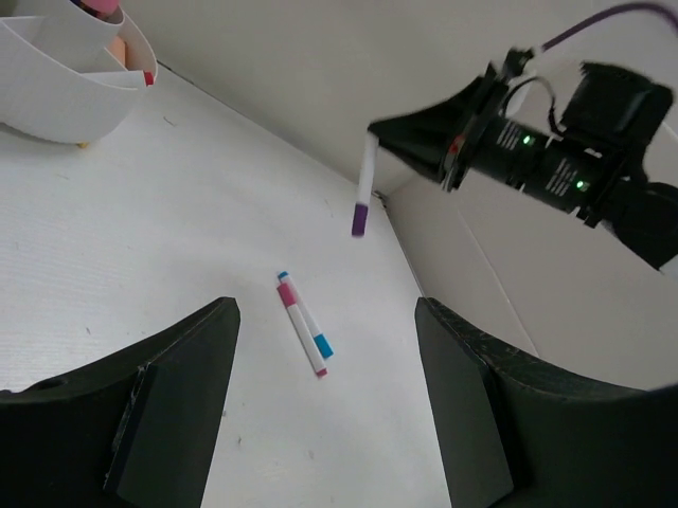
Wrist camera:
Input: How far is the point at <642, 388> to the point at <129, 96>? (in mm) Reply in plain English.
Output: Going straight from the point at <642, 388> to the point at <129, 96> covers 850 mm.
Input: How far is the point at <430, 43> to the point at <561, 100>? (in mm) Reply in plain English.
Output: Going straight from the point at <430, 43> to the point at <561, 100> covers 336 mm.
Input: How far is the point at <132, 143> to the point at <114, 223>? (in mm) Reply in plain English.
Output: Going straight from the point at <132, 143> to the point at <114, 223> covers 121 mm.
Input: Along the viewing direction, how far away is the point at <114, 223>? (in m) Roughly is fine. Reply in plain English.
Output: In camera coordinates, the point at <114, 223> has a depth of 0.38 m.
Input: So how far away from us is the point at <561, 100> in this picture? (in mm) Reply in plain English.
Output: The depth of the point at <561, 100> is 856 mm.
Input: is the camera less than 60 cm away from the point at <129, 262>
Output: Yes
